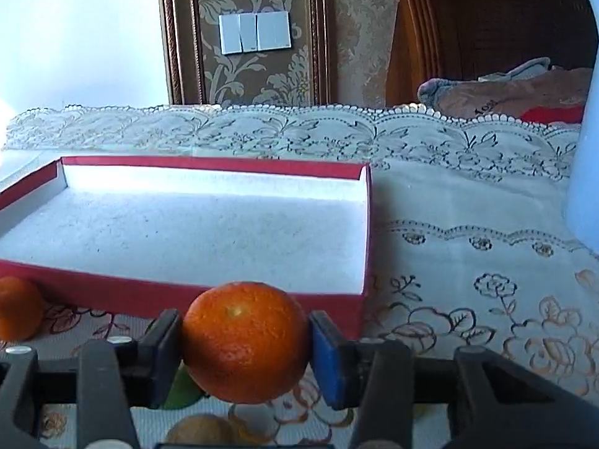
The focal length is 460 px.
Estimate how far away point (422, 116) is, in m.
0.59
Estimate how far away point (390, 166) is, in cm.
45.9
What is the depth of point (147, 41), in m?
0.95
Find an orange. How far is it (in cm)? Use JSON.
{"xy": [247, 342], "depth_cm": 12.0}
